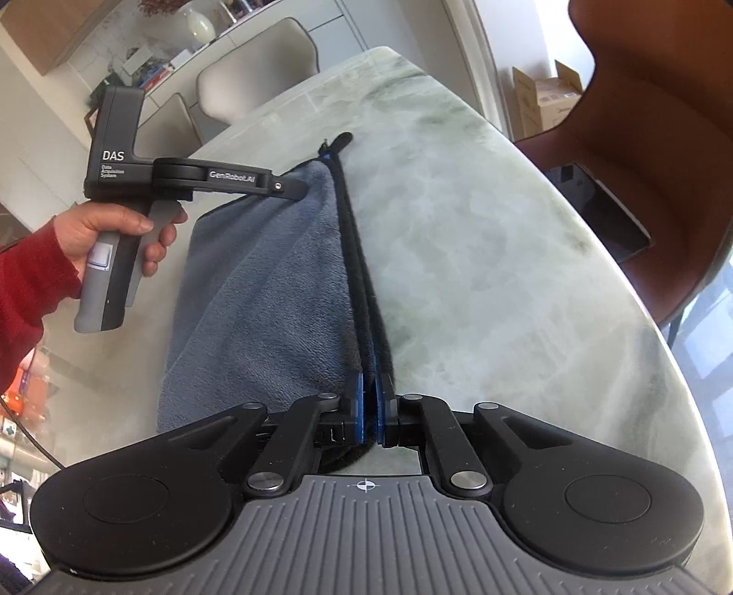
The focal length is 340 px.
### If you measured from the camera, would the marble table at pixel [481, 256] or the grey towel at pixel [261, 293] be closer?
marble table

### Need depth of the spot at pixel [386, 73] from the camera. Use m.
0.423

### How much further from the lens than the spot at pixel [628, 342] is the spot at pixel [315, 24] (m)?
0.850

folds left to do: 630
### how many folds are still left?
There are 630 folds left to do.

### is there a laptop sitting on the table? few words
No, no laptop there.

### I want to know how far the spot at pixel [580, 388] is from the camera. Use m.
0.134

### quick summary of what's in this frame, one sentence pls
Two grippers, one of them held by a person in a red sleeve, are at a grey cloth on a pale marble table, with a brown chair to the right.

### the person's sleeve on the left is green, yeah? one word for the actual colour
Red

